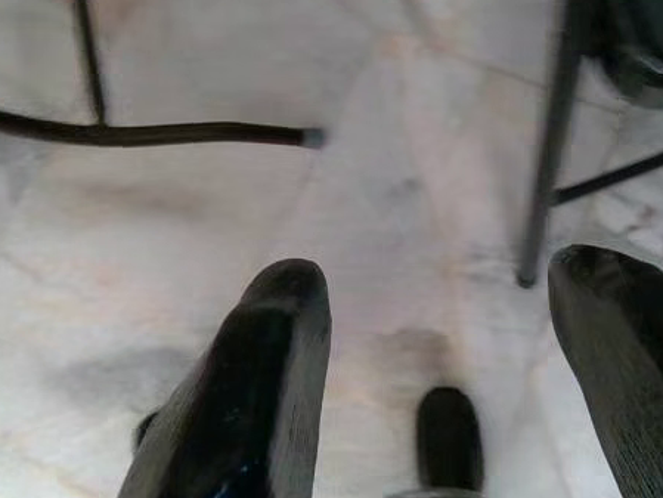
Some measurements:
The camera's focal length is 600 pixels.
The camera sees the spot at pixel column 448, row 284 at a depth of 67.1 cm.
The straight-line distance between the spot at pixel column 575, row 300 and the spot at pixel column 25, row 284 is 78.9 cm.
Measured from the camera, the spot at pixel column 297, row 48 sits behind the spot at pixel column 609, row 420 by 69.9 cm.
